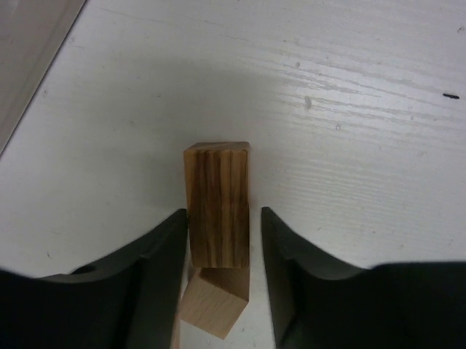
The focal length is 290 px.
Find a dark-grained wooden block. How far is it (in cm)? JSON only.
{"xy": [215, 166], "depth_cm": 13.0}
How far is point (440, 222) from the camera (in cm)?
15.9
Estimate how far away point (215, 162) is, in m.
0.130
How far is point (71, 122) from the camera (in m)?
0.161
